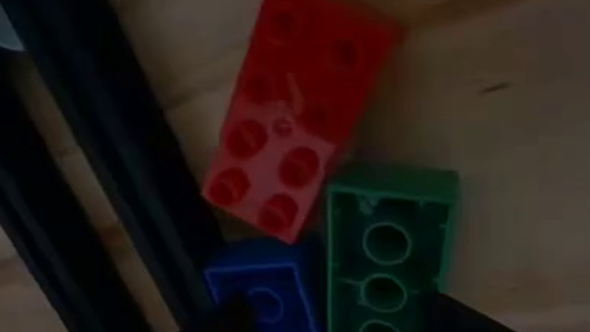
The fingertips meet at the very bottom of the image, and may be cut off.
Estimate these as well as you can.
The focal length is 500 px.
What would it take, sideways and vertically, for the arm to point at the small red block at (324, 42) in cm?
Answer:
0.3cm to the left and 5.7cm up
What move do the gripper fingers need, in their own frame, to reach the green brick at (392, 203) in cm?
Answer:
1.5cm to the right, 1.7cm up and 3.0cm forward
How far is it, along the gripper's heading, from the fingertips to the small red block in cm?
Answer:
2.6cm
